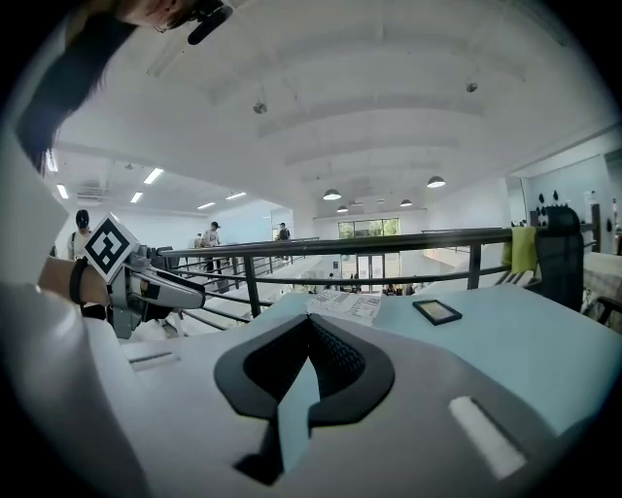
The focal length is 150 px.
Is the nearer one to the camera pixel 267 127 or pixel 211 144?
pixel 211 144

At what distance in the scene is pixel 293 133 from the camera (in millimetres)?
3167

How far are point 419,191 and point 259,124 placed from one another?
6.17 m

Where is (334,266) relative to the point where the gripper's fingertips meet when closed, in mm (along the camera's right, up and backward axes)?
(1207, -1278, -7360)

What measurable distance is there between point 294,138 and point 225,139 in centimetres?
172.3

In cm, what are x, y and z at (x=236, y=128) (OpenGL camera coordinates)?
(-161.5, 242.2, -250.5)

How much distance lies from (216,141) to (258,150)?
3.948 ft

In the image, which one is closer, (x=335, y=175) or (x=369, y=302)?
(x=369, y=302)

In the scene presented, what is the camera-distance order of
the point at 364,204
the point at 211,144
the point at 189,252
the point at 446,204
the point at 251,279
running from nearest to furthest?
1. the point at 251,279
2. the point at 189,252
3. the point at 211,144
4. the point at 446,204
5. the point at 364,204

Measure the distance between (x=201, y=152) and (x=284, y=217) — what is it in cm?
350.3

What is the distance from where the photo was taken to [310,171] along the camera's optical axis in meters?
4.92

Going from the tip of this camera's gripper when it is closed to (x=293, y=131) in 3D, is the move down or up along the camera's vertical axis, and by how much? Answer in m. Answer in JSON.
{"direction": "up", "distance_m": 2.731}

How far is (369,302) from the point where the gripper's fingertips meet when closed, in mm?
465

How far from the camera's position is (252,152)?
3159mm

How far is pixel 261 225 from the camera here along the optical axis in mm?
5092

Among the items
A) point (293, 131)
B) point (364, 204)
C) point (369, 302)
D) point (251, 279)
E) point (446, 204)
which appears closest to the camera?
point (369, 302)

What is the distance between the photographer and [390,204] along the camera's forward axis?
5889mm

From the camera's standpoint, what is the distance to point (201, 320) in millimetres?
1211

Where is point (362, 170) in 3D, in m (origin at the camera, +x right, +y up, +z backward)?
(1.746, 2.446, -4.663)

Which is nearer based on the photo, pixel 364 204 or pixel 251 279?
pixel 251 279

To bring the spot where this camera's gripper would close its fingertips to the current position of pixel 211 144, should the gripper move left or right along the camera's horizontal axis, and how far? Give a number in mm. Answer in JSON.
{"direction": "left", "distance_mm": 1922}

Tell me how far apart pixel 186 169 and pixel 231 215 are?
11.019 feet

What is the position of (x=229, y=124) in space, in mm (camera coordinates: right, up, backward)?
(-1681, 2411, -2309)

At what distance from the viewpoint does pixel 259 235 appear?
5026mm

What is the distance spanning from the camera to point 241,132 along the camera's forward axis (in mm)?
2656

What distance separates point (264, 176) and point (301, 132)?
1.53 meters

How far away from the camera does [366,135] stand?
3175mm
